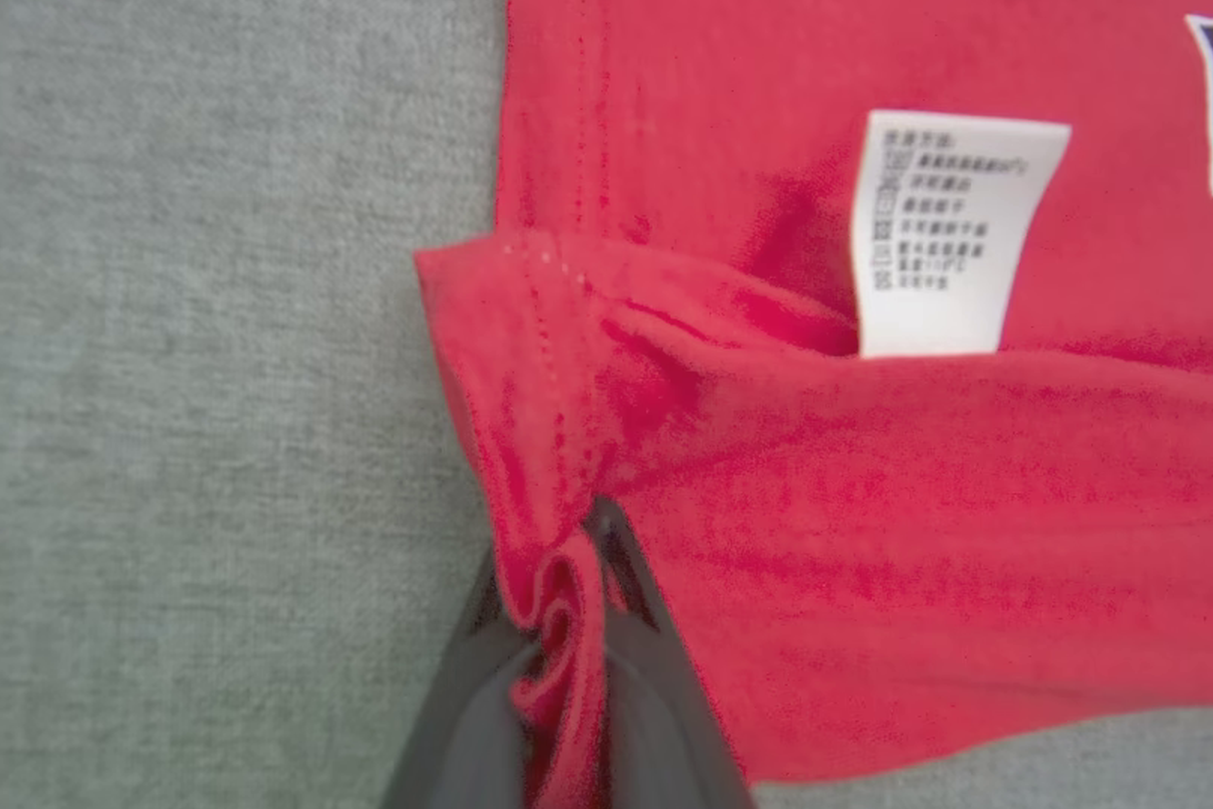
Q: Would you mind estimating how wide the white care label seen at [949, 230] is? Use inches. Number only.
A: 1.0
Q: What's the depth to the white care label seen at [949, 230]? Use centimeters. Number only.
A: 10.3
